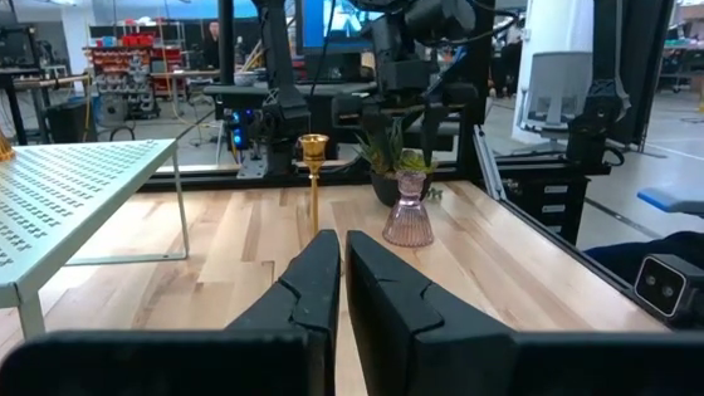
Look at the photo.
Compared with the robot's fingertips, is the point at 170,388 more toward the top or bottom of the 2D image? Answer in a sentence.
The point at 170,388 is closer to the bottom edge than the robot's fingertips.
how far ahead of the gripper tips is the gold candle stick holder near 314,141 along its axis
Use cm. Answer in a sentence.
In the pointing direction, the distance still to close between the jaws and the gold candle stick holder near 314,141 is 29.5 cm.
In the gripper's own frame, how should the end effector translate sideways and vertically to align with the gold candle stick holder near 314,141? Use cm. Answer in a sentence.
Aligning the claw with the gold candle stick holder near 314,141 in the end effector's frame takes 0.2 cm to the left and 5.1 cm down.
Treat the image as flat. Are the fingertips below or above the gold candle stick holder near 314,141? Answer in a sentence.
In the image, the fingertips are below the gold candle stick holder near 314,141.
